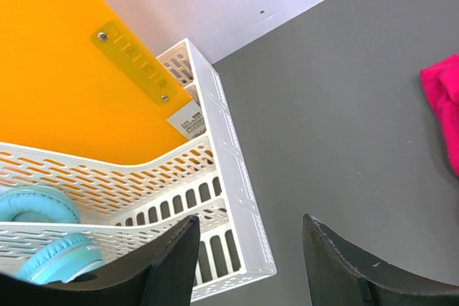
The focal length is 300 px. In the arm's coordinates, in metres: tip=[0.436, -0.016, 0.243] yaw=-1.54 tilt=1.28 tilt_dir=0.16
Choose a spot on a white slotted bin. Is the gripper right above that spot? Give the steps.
White slotted bin: pixel (129, 204)
Spot straight below the gripper: (331, 266)
Error right in the picture ≈ -0.289 m
Error up in the picture ≈ 0.103 m
Picture right, in the arm's axes = (cos(yaw), sin(yaw)) = (cos(-1.54), sin(-1.54)) = (0.031, -1.000)
Picture up, in the arm's axes = (-sin(yaw), cos(yaw)) = (1.000, 0.031)
Move = error right × picture right + error up × picture up = -0.289 × (0.031, -1.000) + 0.103 × (1.000, 0.031) = (0.094, 0.292) m
Target = tip + move = (0.436, -0.016) + (0.094, 0.292) = (0.530, 0.276) m
Length of the move = √(0.094² + 0.292²) = 0.307 m
Lined up (within 0.02 m)? 0.307 ≥ 0.02, so no
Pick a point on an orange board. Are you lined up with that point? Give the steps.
Orange board: pixel (77, 97)
Spot straight below the gripper: (331, 266)
Error right in the picture ≈ -0.221 m
Error up in the picture ≈ 0.170 m
Picture right, in the arm's axes = (cos(yaw), sin(yaw)) = (cos(-1.54), sin(-1.54)) = (0.031, -1.000)
Picture up, in the arm's axes = (-sin(yaw), cos(yaw)) = (1.000, 0.031)
Move = error right × picture right + error up × picture up = -0.221 × (0.031, -1.000) + 0.170 × (1.000, 0.031) = (0.163, 0.226) m
Target = tip + move = (0.436, -0.016) + (0.163, 0.226) = (0.599, 0.210) m
Length of the move = √(0.163² + 0.226²) = 0.279 m
Lined up (within 0.02 m)? 0.279 ≥ 0.02, so no
